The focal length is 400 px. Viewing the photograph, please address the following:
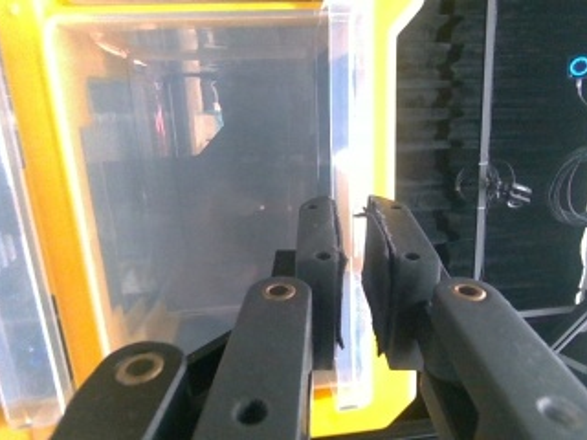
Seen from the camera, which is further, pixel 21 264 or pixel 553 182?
pixel 553 182

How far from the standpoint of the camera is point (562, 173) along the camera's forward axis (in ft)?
3.89

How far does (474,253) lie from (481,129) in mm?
652

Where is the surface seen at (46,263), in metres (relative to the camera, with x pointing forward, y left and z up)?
(0.098, 0.059, -0.010)

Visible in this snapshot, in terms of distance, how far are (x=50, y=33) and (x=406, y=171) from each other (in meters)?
2.03

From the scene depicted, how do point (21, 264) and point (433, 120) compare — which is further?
point (433, 120)

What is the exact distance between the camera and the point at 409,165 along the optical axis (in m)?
2.01

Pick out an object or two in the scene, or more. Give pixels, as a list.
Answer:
- drawer (206, 184)

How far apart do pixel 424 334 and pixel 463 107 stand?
7.082ft

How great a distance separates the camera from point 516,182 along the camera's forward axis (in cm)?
198.9

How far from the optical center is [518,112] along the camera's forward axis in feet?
6.49

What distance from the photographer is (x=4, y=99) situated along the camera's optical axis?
0.296 ft

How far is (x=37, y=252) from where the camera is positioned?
0.320ft

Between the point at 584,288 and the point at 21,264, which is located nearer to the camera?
the point at 21,264

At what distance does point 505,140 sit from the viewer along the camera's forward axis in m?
1.99

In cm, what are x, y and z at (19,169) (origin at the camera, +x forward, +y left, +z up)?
(9.3, 6.1, 1.1)

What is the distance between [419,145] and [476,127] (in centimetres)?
31.0

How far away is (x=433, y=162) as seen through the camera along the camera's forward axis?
200.9 cm
